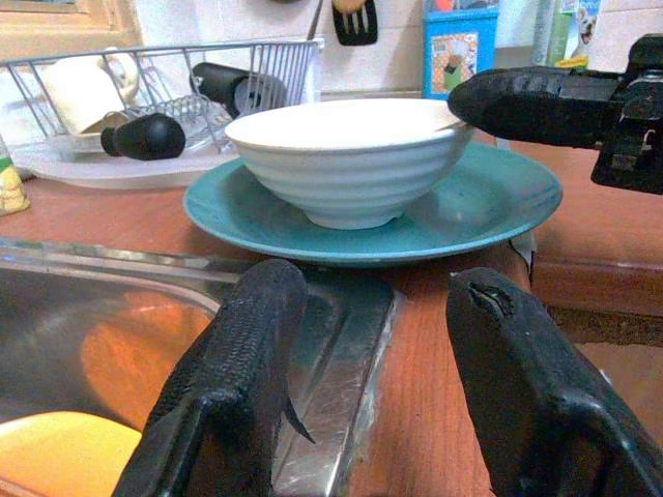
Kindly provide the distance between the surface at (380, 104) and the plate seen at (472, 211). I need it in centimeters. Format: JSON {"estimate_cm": 11.4}
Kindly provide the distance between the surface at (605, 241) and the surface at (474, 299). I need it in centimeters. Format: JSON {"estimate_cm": 22.5}
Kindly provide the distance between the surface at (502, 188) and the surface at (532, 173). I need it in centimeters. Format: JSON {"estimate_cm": 2.1}
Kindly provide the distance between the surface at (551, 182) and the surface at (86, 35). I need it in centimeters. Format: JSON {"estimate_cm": 65.3}
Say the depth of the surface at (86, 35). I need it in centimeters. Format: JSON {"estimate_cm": 59.6}
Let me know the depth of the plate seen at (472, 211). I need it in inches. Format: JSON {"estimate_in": 10.8}
